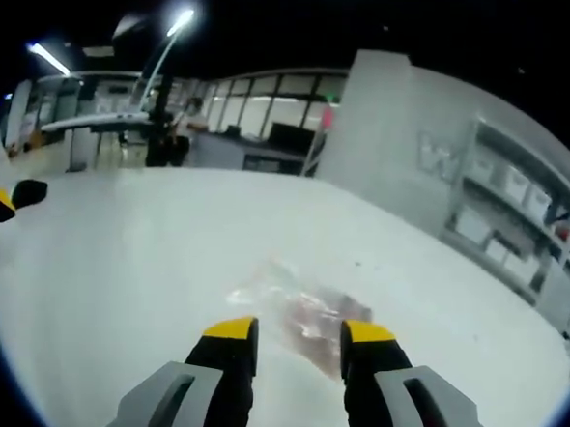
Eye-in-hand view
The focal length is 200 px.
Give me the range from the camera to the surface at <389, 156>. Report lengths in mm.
It's about 2253 mm away.

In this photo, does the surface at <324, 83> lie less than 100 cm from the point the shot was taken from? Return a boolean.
false

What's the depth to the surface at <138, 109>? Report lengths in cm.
The depth is 30.8 cm.

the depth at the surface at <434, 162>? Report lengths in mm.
Somewhere near 1921 mm.

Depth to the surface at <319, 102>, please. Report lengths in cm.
Looks like 323.1 cm.

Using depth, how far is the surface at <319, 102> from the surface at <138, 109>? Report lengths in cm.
They're about 352.4 cm apart.

